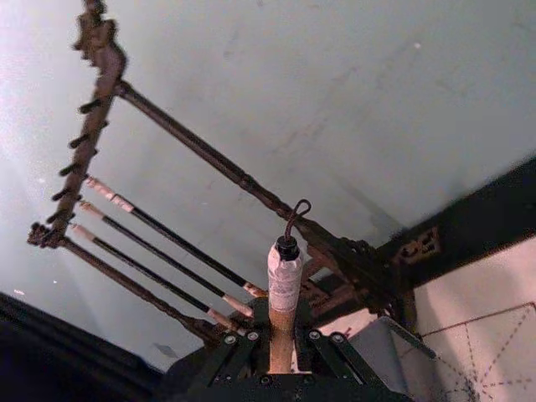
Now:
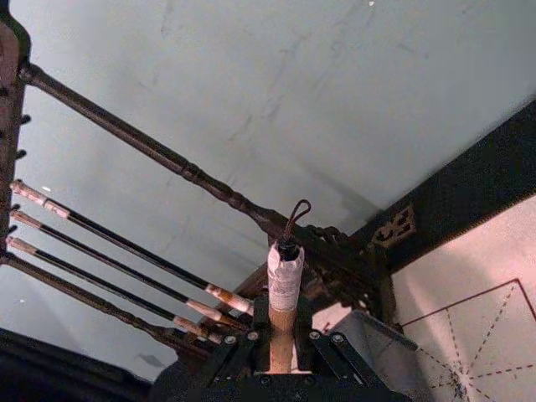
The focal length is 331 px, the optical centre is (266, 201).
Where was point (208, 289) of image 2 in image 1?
[246, 286]
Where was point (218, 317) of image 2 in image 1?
[249, 313]
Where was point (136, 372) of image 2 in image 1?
[149, 360]
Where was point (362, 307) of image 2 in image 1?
[387, 315]
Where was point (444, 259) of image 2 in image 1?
[464, 279]
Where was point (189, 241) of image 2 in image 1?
[221, 241]
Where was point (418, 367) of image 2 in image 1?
[435, 373]
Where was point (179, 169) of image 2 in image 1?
[237, 179]
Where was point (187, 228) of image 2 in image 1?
[221, 228]
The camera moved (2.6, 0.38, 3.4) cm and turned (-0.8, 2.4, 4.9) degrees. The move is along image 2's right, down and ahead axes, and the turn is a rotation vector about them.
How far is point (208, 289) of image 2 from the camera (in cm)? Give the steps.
Match in image 1: (246, 286)
Lens distortion: small
Without the rotation = (246, 286) rotated by (0.8, -2.4, -4.9) degrees = (239, 283)
Disparity in x = 239 - 208 = 31 px
Pixels from centre = 239 - 266 = -27 px
Depth = (focal length · move right - pixels from centre · move ahead) / disparity = (331 · 2.6 - (-27) · 3.4) / 31 = (860.6 - (-91.8)) / 31 = 952.4 / 31 = 30.7 cm
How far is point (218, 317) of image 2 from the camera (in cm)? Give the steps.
Match in image 1: (249, 313)
Lens distortion: small
Without the rotation = (249, 313) rotated by (0.8, -2.4, -4.9) degrees = (245, 310)
Disparity in x = 245 - 218 = 27 px
Pixels from centre = 245 - 266 = -21 px
Depth = (focal length · move right - pixels from centre · move ahead) / disparity = (331 · 2.6 - (-21) · 3.4) / 27 = (860.6 - (-71.4)) / 27 = 932 / 27 = 34.5 cm
